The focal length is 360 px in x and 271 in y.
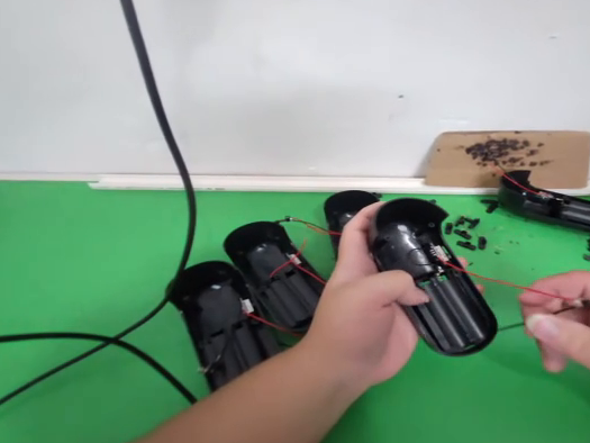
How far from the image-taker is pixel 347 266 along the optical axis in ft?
0.814

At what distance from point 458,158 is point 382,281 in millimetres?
265

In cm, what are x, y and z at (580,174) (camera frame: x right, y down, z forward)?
(33.4, -7.0, 36.8)

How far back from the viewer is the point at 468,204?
39.6cm

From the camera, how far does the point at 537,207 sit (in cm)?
37.0

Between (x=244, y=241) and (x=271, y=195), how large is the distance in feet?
0.417

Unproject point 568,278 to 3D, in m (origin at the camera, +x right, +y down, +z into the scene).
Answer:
(0.154, 0.044, 0.188)

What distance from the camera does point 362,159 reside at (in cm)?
43.9

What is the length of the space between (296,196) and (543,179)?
0.304m

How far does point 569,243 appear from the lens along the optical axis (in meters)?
0.339

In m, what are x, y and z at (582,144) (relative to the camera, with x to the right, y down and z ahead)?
(0.319, -0.112, 0.345)

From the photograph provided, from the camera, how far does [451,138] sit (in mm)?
375

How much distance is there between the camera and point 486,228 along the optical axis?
14.51 inches

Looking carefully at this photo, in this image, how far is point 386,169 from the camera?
17.58 inches

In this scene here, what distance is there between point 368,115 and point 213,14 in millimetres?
182

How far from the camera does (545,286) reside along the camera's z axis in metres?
0.195
